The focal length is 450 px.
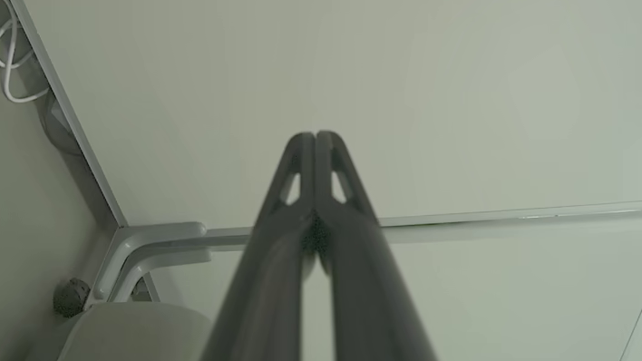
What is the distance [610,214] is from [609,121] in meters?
0.223

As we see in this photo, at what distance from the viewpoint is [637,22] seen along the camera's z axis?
64.6cm

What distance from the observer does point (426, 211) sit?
0.930 metres

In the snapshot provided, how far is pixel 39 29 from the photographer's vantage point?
669 mm

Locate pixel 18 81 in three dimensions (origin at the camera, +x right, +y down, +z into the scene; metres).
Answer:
(-0.520, -0.169, 0.737)

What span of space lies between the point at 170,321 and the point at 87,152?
0.355 meters

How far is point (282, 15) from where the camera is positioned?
2.137ft

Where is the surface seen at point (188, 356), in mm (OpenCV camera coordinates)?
(-189, 249, 669)

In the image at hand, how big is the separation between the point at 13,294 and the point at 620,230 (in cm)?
112.6

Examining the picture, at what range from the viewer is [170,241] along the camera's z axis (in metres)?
1.015

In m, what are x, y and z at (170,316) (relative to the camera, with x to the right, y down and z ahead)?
(-0.236, 0.211, 0.733)

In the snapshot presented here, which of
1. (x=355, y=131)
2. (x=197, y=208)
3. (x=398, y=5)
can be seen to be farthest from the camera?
(x=197, y=208)

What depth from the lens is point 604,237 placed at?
0.920m

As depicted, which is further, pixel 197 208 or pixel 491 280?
pixel 491 280

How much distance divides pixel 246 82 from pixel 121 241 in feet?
1.530

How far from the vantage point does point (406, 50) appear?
0.688 meters

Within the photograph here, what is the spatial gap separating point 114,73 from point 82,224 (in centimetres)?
37.4

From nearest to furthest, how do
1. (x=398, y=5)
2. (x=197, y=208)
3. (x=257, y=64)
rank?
(x=398, y=5) → (x=257, y=64) → (x=197, y=208)

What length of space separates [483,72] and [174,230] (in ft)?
2.281

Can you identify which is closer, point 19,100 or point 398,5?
point 398,5

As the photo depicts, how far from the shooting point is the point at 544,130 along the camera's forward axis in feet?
2.582

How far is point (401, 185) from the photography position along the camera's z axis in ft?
2.895

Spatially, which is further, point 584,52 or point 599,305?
point 599,305
